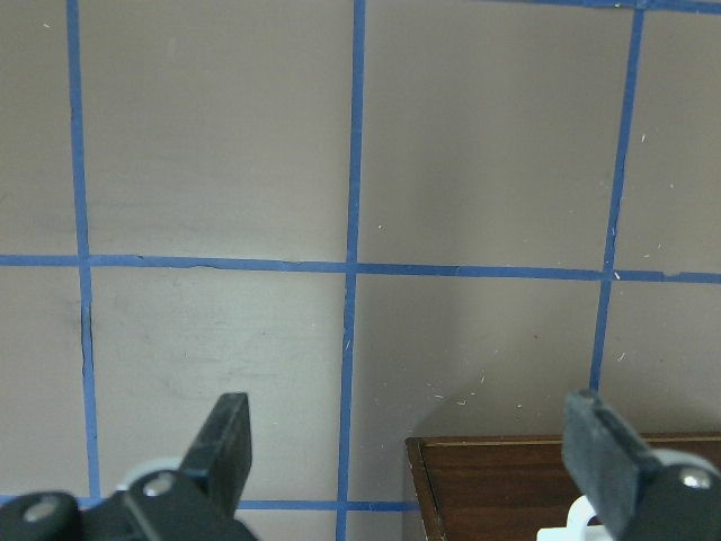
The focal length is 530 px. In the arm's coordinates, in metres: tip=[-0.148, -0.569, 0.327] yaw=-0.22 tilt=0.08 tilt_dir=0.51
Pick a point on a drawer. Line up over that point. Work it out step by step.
Drawer: pixel (542, 485)
Going straight down, the gripper lands at: (368, 258)
Offset right in the picture ≈ 0.135 m
Offset up in the picture ≈ -0.176 m
Picture right, in the arm's axes = (cos(yaw), sin(yaw)) = (cos(-0.22), sin(-0.22)) = (0.976, -0.218)
Picture up, in the arm's axes = (-sin(yaw), cos(yaw)) = (0.218, 0.976)
Move = offset right × picture right + offset up × picture up = 0.135 × (0.976, -0.218) + (-0.176) × (0.218, 0.976) = (0.093, -0.201) m
Target = tip + move = (-0.148, -0.569) + (0.093, -0.201) = (-0.055, -0.770) m
Distance to move = √(0.093² + (-0.201)²) = 0.221 m
Lined up to begin with (within 0.02 m)? 0.221 ≥ 0.02, so no
